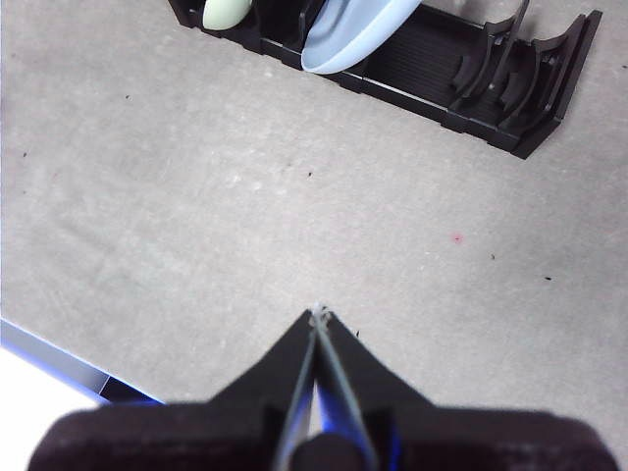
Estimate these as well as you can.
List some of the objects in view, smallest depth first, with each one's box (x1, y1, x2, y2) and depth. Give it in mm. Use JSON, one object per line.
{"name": "light blue plate", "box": [301, 0, 422, 75], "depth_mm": 369}
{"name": "black dish rack", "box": [169, 0, 602, 159], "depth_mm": 449}

